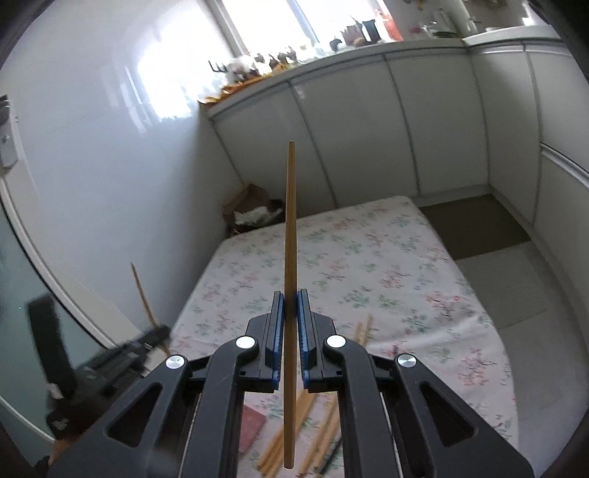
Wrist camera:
which is deeper the point at (129, 381) or the point at (449, 124)
The point at (449, 124)

the depth at the point at (211, 218) (centimetres)?
Roughly 83.9 cm

Where along the depth axis is the point at (328, 382), counting from the camera (centimetres)?
Roughly 6.5 cm

